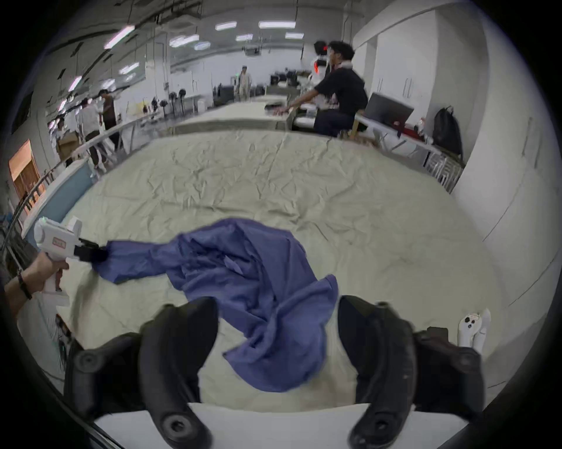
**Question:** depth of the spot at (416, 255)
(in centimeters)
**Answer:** 32.0 centimeters

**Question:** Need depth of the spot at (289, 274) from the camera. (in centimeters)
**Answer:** 22.9 centimeters

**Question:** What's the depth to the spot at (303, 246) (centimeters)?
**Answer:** 33.2 centimeters

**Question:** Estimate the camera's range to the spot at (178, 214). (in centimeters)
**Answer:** 37.7 centimeters

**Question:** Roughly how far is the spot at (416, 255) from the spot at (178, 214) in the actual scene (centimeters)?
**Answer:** 61.4 centimeters

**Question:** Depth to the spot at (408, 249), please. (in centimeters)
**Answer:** 33.4 centimeters

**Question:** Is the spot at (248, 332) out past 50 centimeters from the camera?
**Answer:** no

